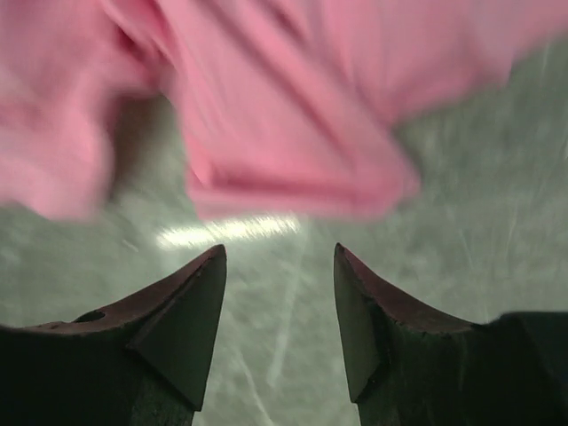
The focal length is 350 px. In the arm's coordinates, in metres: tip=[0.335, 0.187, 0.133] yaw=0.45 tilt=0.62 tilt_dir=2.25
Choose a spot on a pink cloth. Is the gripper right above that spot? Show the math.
Pink cloth: pixel (288, 90)
Where the gripper would land: (310, 196)
Error right in the picture ~ -0.013 m
Error up in the picture ~ 0.072 m
Picture right, in the arm's axes = (cos(yaw), sin(yaw)) = (cos(0.45), sin(0.45)) = (0.900, 0.435)
Picture up, in the arm's axes = (-sin(yaw), cos(yaw)) = (-0.435, 0.900)
Move = error right * picture right + error up * picture up = -0.013 * (0.900, 0.435) + 0.072 * (-0.435, 0.900) = (-0.043, 0.059) m
Target = tip + move = (0.335, 0.187) + (-0.043, 0.059) = (0.292, 0.246) m
Length of the move = sqrt((-0.043)**2 + 0.059**2) = 0.073 m
Lined up (within 0.02 m)? 0.073 >= 0.02, so no
